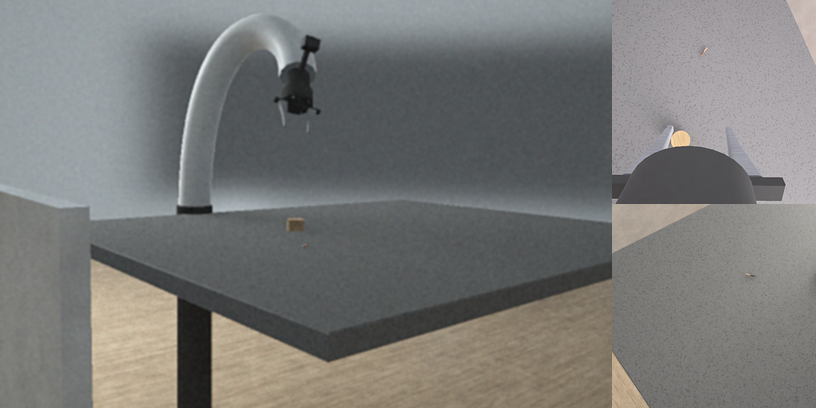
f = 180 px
I'd like to know how much farther the spot at pixel (x=722, y=11) is than the cylinder located at (x=680, y=139) from where the camera is. Answer in cm. Answer: 10.9 cm
I'd like to know how much farther the spot at pixel (x=776, y=103) is than the spot at pixel (x=620, y=126) from where the camera is. Answer in cm. Answer: 9.2 cm
I'd like to know how much farther the spot at pixel (x=800, y=17) is than the spot at pixel (x=739, y=38) from where the camera is. Answer in cm. Answer: 30.0 cm
Straight-line distance, the spot at pixel (x=776, y=103) to the cylinder located at (x=680, y=139)? Answer in cm. Answer: 23.7 cm
Checking: how far is the spot at pixel (x=747, y=146) from my camera right now? Answer in cm. Answer: 38.2 cm
I want to know how far the spot at pixel (x=809, y=113) is from the spot at pixel (x=620, y=126). Answer in cm. Answer: 42.0 cm
